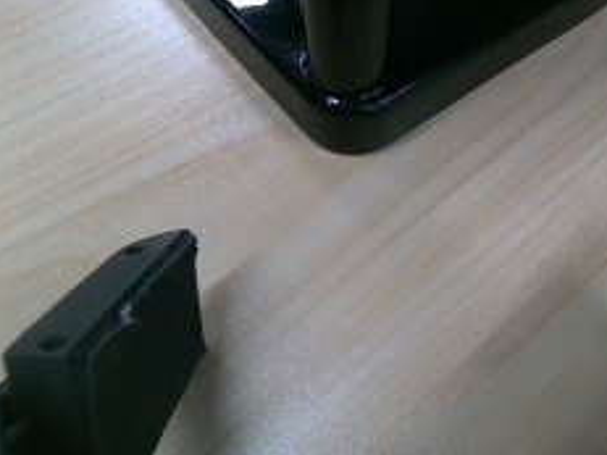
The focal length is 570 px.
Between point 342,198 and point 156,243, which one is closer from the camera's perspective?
point 156,243

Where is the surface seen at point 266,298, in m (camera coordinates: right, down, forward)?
(-0.007, 0.013, 0.108)

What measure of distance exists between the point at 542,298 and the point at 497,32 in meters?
0.06

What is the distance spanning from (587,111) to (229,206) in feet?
0.27

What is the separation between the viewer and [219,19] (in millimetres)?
134

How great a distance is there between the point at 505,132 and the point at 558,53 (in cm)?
2.9

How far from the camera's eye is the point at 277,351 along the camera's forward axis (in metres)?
0.10

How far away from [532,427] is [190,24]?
0.390 feet

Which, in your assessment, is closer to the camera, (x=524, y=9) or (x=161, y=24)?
(x=524, y=9)

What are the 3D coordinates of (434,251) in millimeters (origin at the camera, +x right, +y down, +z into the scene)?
(26, 5, 110)

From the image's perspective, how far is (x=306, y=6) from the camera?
0.328 feet

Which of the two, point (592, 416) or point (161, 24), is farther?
point (161, 24)

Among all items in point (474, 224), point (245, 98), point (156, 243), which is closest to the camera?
point (156, 243)

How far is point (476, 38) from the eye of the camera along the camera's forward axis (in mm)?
119

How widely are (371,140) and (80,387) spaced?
2.98 inches

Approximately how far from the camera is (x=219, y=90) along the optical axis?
13.4cm

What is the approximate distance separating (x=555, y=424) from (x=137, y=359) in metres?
0.07

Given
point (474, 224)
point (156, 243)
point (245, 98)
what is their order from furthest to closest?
point (245, 98) → point (474, 224) → point (156, 243)

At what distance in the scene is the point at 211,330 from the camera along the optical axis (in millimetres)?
107

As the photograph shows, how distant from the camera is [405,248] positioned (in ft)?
0.36

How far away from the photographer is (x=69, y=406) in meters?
0.06

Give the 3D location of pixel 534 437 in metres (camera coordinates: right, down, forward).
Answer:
(0.039, 0.035, 0.092)

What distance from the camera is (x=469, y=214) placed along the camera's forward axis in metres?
0.11
